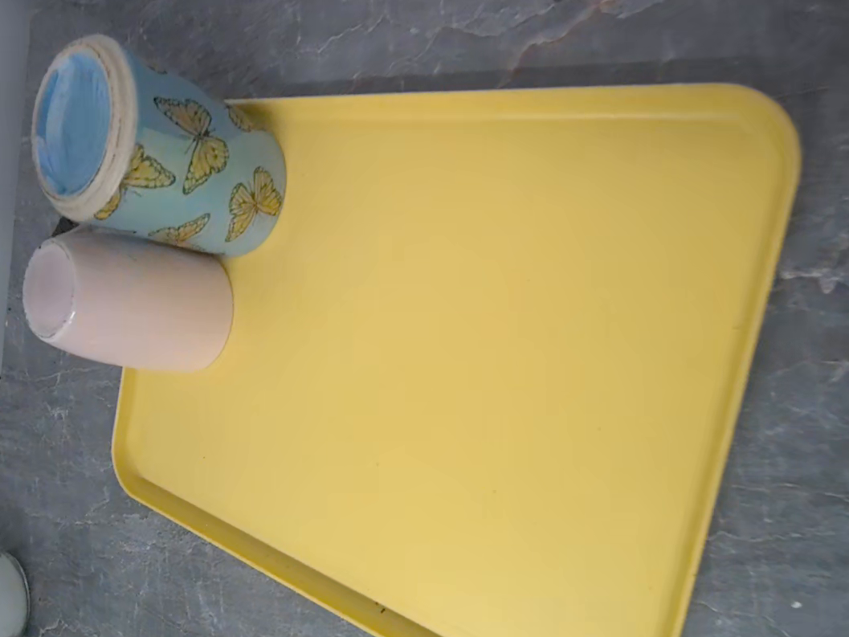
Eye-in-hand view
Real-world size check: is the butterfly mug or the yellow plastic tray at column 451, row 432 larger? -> the yellow plastic tray
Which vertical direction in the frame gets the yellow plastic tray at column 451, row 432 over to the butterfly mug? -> up
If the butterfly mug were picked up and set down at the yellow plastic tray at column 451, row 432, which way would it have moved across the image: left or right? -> right
